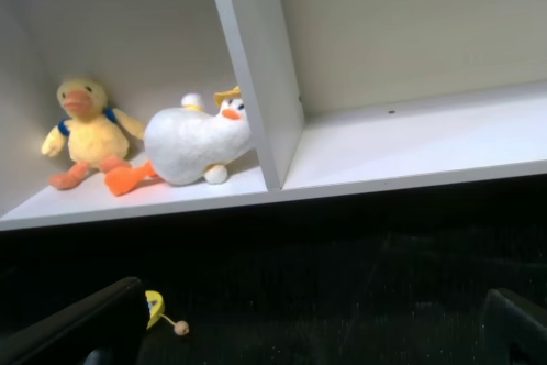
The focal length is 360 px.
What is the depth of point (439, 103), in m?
0.445
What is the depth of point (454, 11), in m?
0.428
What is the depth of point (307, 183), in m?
0.323
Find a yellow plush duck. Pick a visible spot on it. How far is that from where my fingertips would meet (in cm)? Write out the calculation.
Where the fingertips would meet: at (319, 287), depth ≈ 9.9 cm
Yellow plush duck: at (97, 144), depth ≈ 42.4 cm
Forward = object depth − fingertip depth = 42.4 − 9.9 = 32.5 cm
Right of the fingertips ≈ -26.3 cm
Down from the fingertips ≈ -6.9 cm
Distance = √(forward² + right² + down²) = √(32.5² + (-26.3)² + (-6.9)²) = 42.4 cm
